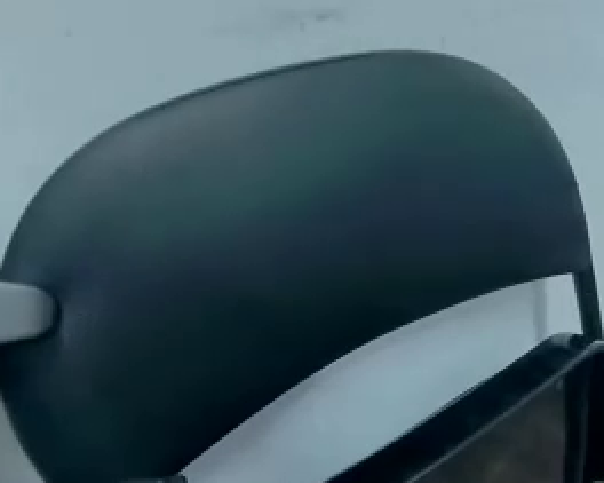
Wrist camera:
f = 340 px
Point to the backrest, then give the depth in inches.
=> [319, 250], 7.9 inches
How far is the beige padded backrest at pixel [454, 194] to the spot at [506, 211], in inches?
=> I don't see the beige padded backrest anywhere in the frame.
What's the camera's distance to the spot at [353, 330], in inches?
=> ~8.2 inches
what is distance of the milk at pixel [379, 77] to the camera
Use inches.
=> I don't see any milk in this image.
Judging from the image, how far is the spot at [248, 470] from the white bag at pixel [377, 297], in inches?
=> The camera can't see the white bag from here.
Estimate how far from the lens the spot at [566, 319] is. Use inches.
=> ~13.8 inches
